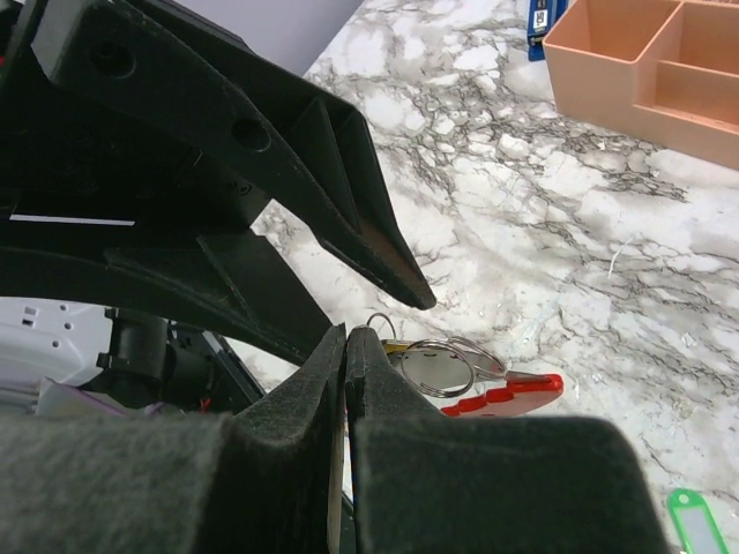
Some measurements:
The distance of the surface at [149, 158] from the surface at [331, 158] is about 5.5 cm.
In terms of distance to the camera, between the surface at [301, 264] and the surface at [331, 158] the larger belongs to the surface at [301, 264].
Looking through the camera, the surface at [710, 156] is about 36.4 cm away.
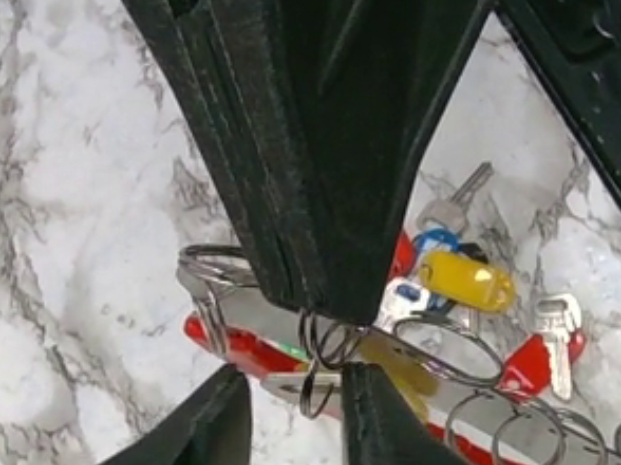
The distance of the surface at [434, 172] from the surface at [115, 119] is about 20.7 cm.
In terms of distance to the camera, between the surface at [360, 45] and the surface at [115, 119] the larger belongs to the surface at [115, 119].
Looking through the camera, the surface at [148, 345] is about 44.9 cm away.
